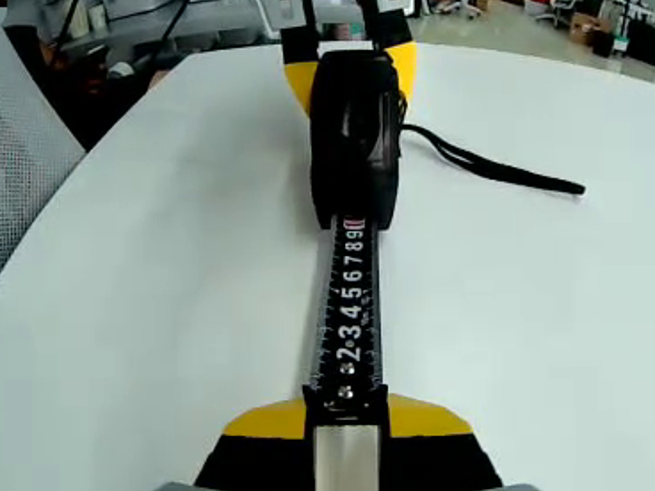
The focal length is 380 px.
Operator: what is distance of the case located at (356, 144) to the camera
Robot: ~173 mm
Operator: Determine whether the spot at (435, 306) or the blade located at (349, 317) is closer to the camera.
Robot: the blade located at (349, 317)
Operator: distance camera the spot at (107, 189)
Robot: ~257 mm
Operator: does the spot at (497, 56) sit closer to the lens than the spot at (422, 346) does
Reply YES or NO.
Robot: NO
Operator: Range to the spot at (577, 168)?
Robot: ~252 mm
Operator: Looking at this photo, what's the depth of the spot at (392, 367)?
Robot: ~156 mm
